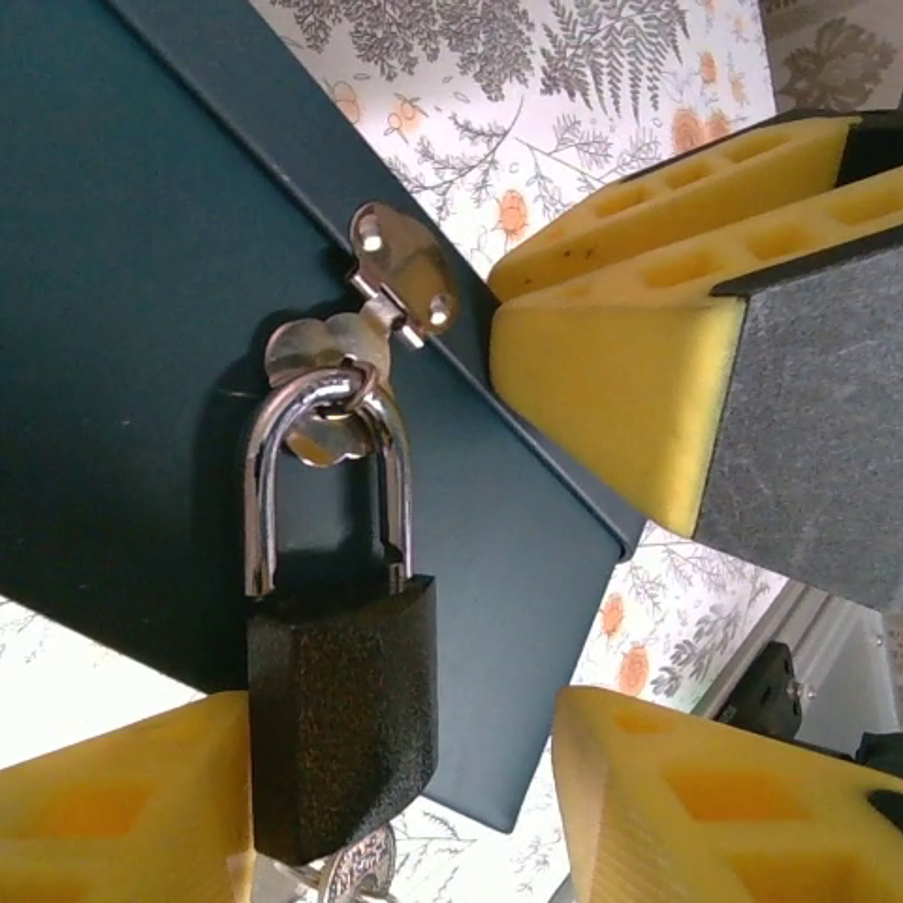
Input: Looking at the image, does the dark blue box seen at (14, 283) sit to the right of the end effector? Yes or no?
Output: no
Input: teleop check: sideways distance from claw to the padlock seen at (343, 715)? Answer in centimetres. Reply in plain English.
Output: The arm's lateral step to align the jaws with the padlock seen at (343, 715) is 0.8 centimetres left.
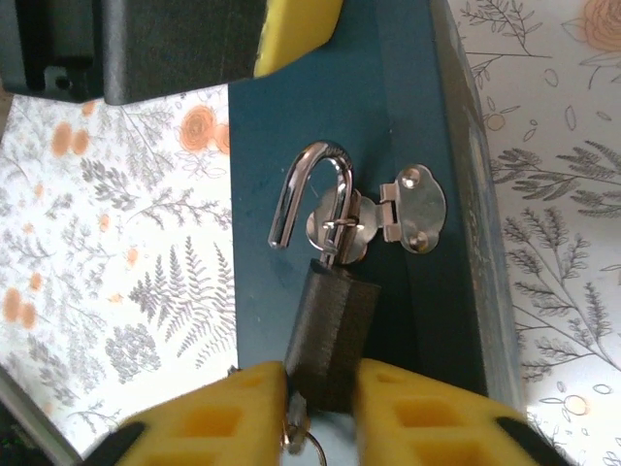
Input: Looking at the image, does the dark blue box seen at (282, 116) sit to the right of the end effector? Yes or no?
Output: no
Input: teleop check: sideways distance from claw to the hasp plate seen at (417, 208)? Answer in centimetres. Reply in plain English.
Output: The arm's lateral step to align the jaws with the hasp plate seen at (417, 208) is 2.6 centimetres right.
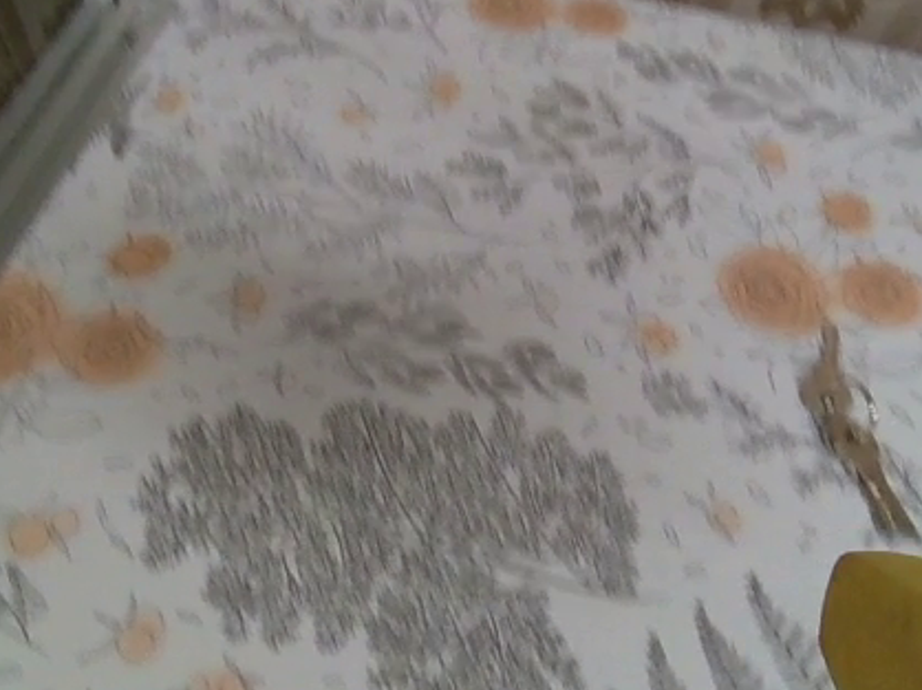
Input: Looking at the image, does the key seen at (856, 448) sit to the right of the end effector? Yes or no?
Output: yes
